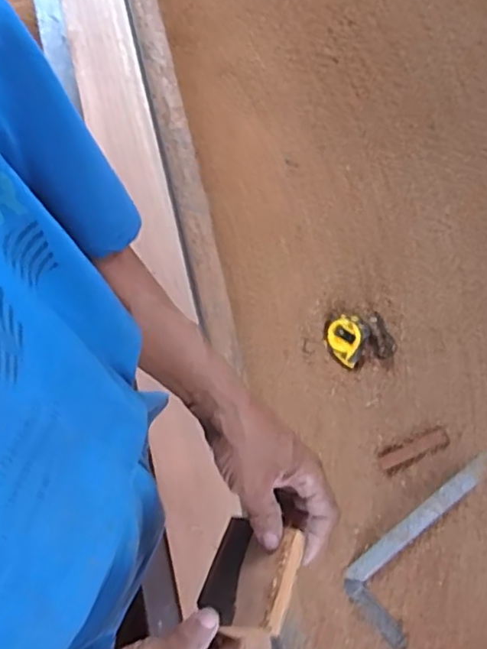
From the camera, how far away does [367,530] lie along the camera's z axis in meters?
0.913

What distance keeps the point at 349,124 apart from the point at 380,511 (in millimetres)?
629

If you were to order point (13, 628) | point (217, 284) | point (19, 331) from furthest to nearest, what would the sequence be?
point (217, 284) > point (13, 628) > point (19, 331)

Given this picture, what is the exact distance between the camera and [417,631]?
0.870 m

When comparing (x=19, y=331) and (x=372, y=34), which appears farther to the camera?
(x=372, y=34)

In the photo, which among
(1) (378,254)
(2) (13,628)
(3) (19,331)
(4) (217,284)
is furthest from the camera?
(1) (378,254)

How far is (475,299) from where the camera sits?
0.893 meters

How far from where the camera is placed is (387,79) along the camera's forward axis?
974 millimetres

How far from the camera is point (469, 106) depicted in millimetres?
912

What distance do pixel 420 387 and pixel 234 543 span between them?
0.506m

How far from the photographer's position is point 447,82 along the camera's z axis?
92.2cm

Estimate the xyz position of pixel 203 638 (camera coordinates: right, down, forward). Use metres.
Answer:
(-0.030, 0.241, 0.464)

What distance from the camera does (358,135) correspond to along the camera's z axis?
1.012 m

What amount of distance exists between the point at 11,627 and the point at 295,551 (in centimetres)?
21.3

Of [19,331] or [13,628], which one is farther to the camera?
[13,628]

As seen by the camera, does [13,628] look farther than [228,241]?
No

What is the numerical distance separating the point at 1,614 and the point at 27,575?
0.023 meters

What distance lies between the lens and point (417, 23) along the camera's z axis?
931mm

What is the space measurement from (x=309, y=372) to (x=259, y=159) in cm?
39.0

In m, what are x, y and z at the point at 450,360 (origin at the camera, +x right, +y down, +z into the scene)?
(0.309, 0.053, 0.908)

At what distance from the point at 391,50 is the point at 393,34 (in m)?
0.025

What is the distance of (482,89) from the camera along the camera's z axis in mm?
901

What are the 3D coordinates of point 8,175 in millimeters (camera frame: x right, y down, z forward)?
(-108, -68, 277)
